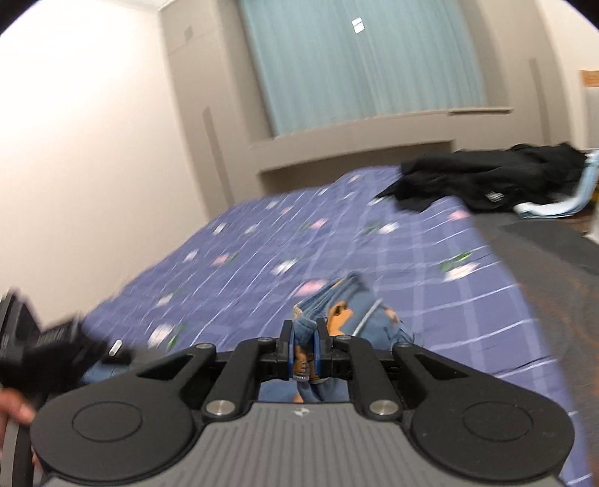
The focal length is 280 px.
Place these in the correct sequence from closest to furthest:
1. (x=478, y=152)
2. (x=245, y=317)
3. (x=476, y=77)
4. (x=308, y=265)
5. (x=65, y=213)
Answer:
(x=245, y=317)
(x=308, y=265)
(x=478, y=152)
(x=65, y=213)
(x=476, y=77)

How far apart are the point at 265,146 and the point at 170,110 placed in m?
0.862

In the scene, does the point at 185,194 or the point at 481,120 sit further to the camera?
the point at 185,194

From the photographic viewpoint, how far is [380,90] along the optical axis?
1.795 meters

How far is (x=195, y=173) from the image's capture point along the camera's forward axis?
203.8 cm

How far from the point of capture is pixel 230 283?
22.82 inches

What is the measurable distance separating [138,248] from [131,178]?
45.4cm

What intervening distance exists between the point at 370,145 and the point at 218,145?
1.089 metres

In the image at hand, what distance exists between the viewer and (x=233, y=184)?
199.2 centimetres

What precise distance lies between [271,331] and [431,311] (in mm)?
213

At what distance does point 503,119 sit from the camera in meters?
1.258

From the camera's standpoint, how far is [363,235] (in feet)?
1.991

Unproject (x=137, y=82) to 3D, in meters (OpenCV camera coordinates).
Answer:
(-1.190, -1.287, 1.435)

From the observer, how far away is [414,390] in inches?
2.59

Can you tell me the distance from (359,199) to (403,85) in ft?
4.964

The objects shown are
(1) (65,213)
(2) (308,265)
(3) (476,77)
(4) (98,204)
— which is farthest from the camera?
(3) (476,77)

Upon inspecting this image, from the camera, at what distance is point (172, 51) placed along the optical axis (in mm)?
1598

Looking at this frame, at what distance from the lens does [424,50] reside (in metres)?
1.523

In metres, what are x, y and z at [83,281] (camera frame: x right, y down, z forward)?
(-1.183, 0.108, 1.154)

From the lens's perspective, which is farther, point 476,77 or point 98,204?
point 476,77

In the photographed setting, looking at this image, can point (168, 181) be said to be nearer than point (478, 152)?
No

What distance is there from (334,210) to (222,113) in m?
1.435

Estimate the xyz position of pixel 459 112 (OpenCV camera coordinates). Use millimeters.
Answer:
(977, -924, 1350)
